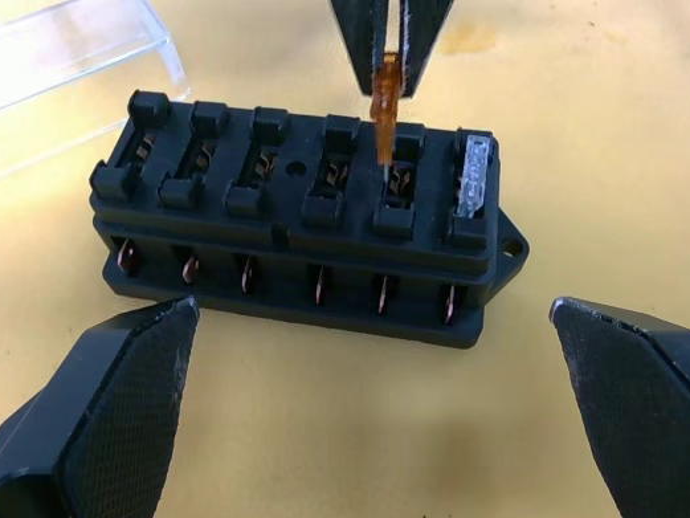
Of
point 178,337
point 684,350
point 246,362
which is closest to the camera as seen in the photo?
point 684,350

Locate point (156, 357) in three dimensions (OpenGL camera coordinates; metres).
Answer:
(-0.030, -0.016, -0.083)

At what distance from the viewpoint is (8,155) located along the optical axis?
159 mm

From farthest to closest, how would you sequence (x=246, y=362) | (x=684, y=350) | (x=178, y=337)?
(x=246, y=362) > (x=178, y=337) > (x=684, y=350)

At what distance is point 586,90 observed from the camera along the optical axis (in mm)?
173

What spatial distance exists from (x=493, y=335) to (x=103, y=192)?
9.6 cm

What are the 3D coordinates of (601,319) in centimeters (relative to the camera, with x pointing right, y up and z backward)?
(4.1, -1.0, -8.5)

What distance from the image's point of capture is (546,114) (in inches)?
6.59

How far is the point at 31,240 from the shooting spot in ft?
0.471

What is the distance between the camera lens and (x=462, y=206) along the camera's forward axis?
0.110 m

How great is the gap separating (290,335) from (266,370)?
0.42 inches

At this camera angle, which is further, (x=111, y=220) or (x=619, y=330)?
(x=111, y=220)

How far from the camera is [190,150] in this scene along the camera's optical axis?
0.406 ft

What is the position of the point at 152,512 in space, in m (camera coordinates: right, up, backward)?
(-0.031, -0.040, -0.080)

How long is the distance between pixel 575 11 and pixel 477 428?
0.163 m

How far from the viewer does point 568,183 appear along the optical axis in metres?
0.152

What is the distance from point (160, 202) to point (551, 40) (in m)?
0.150

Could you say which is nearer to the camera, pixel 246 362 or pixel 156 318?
pixel 156 318

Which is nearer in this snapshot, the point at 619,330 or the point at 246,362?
the point at 619,330

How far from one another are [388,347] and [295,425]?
29 millimetres

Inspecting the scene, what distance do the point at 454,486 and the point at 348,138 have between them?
7.9cm

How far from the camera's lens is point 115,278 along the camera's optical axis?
12.9cm

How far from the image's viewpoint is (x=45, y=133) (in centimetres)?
16.4
